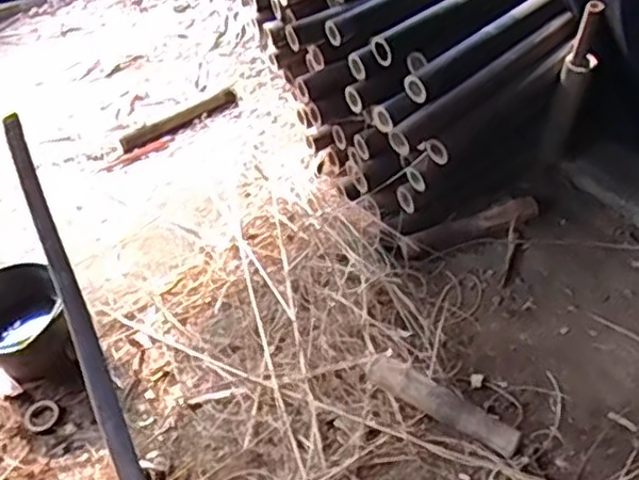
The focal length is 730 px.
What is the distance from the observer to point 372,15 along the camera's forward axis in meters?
1.948

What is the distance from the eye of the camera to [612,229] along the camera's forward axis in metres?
1.957

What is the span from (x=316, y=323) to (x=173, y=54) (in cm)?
150.2

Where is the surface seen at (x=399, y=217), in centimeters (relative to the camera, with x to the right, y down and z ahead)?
(20.7, -5.9, 188.4)

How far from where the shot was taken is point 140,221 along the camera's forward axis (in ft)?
7.163

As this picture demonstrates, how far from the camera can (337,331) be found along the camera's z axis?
5.862 feet

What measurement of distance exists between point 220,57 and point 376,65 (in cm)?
112.4

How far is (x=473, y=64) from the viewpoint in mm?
1809

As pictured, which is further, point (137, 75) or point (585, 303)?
point (137, 75)

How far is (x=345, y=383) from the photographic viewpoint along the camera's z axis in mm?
1700

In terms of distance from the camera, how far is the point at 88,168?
2.400m

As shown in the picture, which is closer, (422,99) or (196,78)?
(422,99)

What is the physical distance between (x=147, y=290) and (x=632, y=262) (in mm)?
1265

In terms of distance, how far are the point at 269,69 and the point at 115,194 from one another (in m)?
0.737

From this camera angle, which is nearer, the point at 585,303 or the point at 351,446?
the point at 351,446

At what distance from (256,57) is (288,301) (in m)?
1.185

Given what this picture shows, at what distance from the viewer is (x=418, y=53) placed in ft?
5.871

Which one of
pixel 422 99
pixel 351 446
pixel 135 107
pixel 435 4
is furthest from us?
pixel 135 107

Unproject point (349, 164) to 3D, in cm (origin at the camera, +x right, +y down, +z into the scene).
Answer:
(8.4, -20.9, 203.0)

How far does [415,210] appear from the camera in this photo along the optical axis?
1895mm

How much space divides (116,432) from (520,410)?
135.8 cm

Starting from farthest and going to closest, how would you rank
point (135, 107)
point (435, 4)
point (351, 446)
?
1. point (135, 107)
2. point (435, 4)
3. point (351, 446)

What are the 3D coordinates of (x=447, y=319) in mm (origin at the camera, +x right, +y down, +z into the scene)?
(318, 197, 1811)
